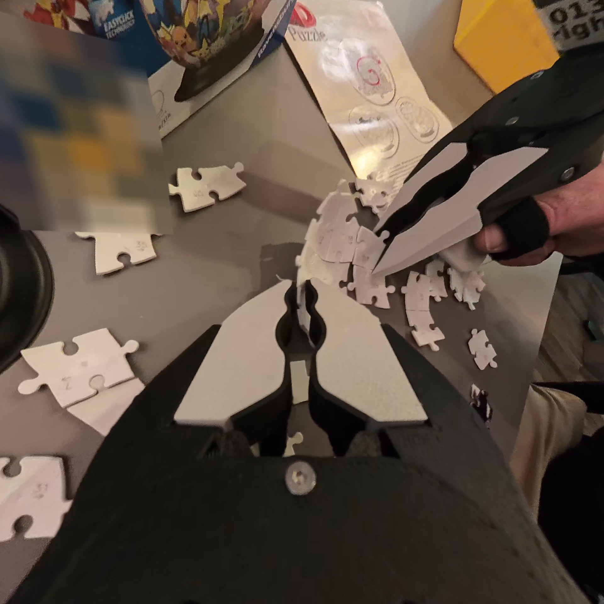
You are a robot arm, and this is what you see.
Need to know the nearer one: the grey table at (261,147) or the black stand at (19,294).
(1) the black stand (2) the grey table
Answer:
1
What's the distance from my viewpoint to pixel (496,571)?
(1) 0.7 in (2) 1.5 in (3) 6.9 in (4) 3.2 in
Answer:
2
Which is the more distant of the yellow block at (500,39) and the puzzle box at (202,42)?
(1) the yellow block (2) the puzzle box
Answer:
1
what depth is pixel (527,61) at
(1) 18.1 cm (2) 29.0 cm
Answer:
2
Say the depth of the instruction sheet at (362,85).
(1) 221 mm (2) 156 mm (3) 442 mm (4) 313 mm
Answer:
1
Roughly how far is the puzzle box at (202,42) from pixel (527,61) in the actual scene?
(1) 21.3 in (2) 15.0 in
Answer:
2
